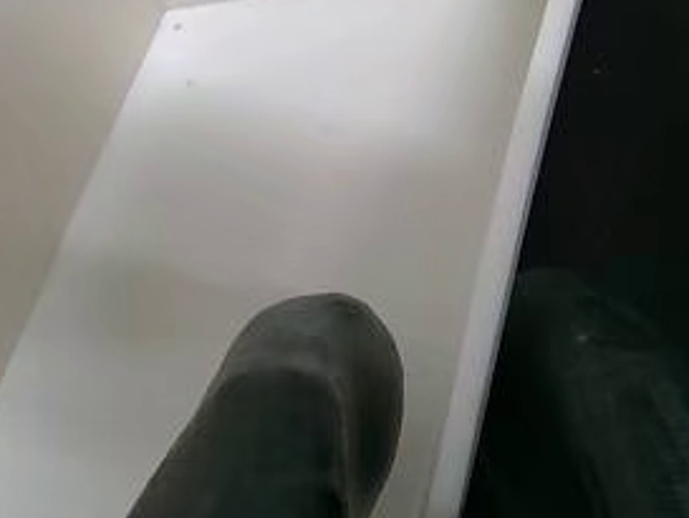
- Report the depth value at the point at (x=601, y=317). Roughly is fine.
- 78mm
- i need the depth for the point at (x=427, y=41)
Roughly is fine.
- 145mm
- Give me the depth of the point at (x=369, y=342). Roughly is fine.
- 91mm
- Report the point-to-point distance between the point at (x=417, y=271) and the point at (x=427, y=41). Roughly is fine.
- 38mm
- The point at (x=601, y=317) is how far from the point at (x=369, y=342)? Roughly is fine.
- 22mm
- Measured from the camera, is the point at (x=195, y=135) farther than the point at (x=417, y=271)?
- Yes
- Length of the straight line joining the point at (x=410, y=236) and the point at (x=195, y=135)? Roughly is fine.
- 38mm
